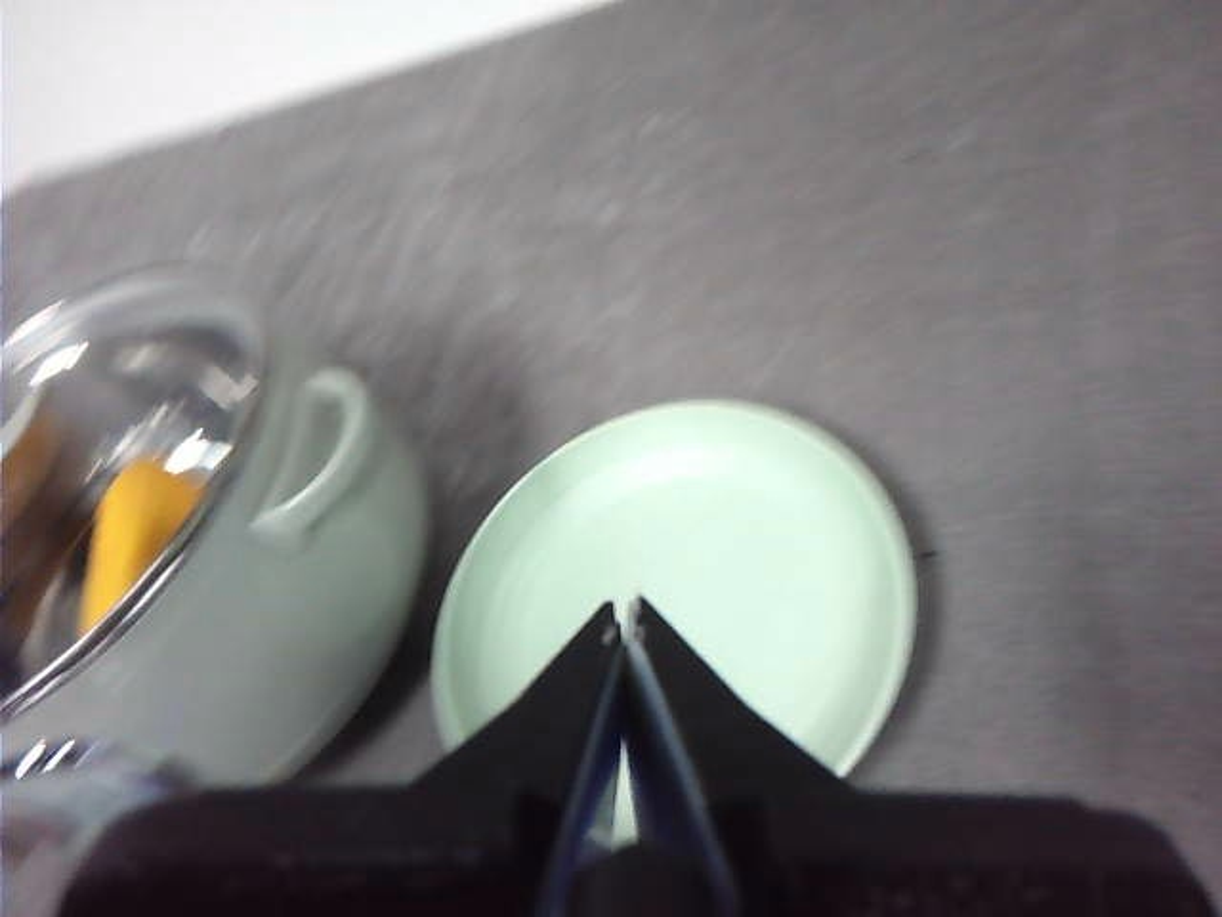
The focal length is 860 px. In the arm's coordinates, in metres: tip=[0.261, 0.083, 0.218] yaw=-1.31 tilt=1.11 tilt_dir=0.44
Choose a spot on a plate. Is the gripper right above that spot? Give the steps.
Plate: at (726, 554)
Where the gripper would land: below the picture
Offset right in the picture ≈ -0.022 m
Offset up in the picture ≈ 0.146 m
Picture right, in the arm's axes = (cos(yaw), sin(yaw)) = (cos(-1.31), sin(-1.31)) = (0.258, -0.966)
Picture up, in the arm's axes = (-sin(yaw), cos(yaw)) = (0.966, 0.258)
Move = offset right × picture right + offset up × picture up = -0.022 × (0.258, -0.966) + 0.146 × (0.966, 0.258) = (0.135, 0.059) m
New position = tip + move = (0.261, 0.083) + (0.135, 0.059) = (0.396, 0.142) m
Distance to move = √(0.135² + 0.059²) = 0.147 m
Lined up (within 0.02 m)? 0.147 ≥ 0.02, so no
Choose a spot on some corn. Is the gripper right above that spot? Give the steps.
Corn: at (140, 537)
Where the gripper would land: below the picture
Offset right in the picture ≈ -0.279 m
Offset up in the picture ≈ 0.164 m
Picture right, in the arm's axes = (cos(yaw), sin(yaw)) = (cos(-1.31), sin(-1.31)) = (0.258, -0.966)
Picture up, in the arm's axes = (-sin(yaw), cos(yaw)) = (0.966, 0.258)
Move = offset right × picture right + offset up × picture up = -0.279 × (0.258, -0.966) + 0.164 × (0.966, 0.258) = (0.086, 0.312) m
New position = tip + move = (0.261, 0.083) + (0.086, 0.312) = (0.347, 0.395) m
Distance to move = √(0.086² + 0.312²) = 0.324 m
Lined up (within 0.02 m)? 0.324 ≥ 0.02, so no
